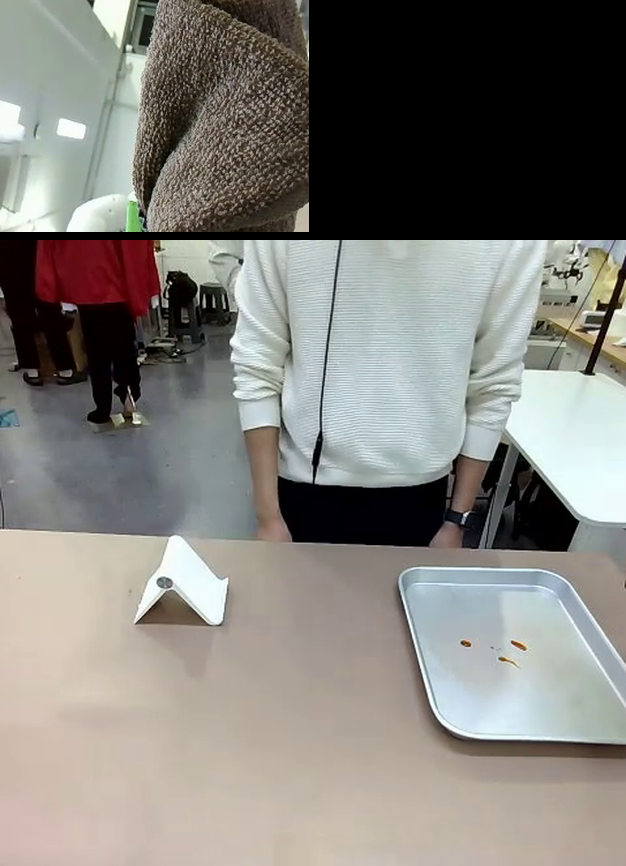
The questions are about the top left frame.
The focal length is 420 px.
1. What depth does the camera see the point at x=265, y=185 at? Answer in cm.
10.5 cm from the camera.
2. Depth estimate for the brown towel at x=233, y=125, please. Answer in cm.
It's about 11.2 cm away.
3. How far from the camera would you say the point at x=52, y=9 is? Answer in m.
Depth: 3.706 m.
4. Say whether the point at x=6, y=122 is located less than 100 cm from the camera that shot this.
No
